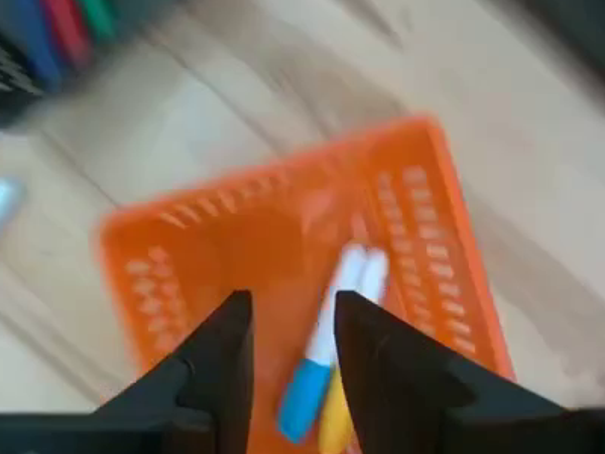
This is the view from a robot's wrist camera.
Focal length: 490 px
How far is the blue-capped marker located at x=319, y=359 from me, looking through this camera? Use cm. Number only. 20.6
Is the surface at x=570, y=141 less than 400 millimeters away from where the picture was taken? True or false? True.
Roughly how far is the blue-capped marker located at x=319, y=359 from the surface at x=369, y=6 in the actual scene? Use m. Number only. 0.147
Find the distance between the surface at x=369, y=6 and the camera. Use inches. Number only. 8.0
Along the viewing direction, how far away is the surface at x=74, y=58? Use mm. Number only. 179
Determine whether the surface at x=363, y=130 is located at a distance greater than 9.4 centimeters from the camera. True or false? True.
